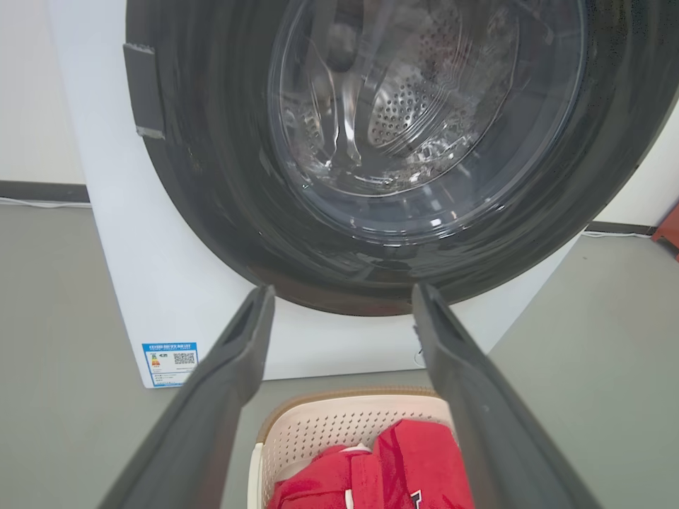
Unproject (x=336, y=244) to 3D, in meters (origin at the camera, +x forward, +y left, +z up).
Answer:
(0.382, 0.003, 0.010)

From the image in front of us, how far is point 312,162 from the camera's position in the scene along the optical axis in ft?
1.143

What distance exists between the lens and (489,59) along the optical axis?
328 millimetres

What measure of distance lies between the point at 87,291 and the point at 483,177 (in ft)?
2.340

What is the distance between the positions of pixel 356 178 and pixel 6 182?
1.055m

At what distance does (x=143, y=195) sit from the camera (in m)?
0.315

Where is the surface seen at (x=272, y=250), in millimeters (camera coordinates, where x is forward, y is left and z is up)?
(357, 69, 4)

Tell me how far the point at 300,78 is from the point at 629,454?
78.4 cm

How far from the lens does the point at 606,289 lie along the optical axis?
0.926 meters

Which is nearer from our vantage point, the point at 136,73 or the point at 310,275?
the point at 136,73

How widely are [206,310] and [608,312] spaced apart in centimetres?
95.4

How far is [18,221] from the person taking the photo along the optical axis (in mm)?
771

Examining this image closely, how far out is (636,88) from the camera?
304 mm

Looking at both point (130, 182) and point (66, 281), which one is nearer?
point (130, 182)

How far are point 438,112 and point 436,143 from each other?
3.4 cm

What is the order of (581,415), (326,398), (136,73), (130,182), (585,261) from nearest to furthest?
(136,73), (130,182), (326,398), (581,415), (585,261)

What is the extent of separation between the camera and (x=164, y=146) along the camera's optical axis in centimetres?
26.4

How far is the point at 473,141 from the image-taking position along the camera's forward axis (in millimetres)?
384

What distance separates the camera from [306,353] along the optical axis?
1.739 ft

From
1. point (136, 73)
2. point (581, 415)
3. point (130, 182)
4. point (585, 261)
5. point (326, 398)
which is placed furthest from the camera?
point (585, 261)

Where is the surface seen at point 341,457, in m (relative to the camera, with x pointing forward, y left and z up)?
(0.430, -0.003, -0.253)

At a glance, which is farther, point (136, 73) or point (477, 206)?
point (477, 206)

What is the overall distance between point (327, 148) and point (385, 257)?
0.139m
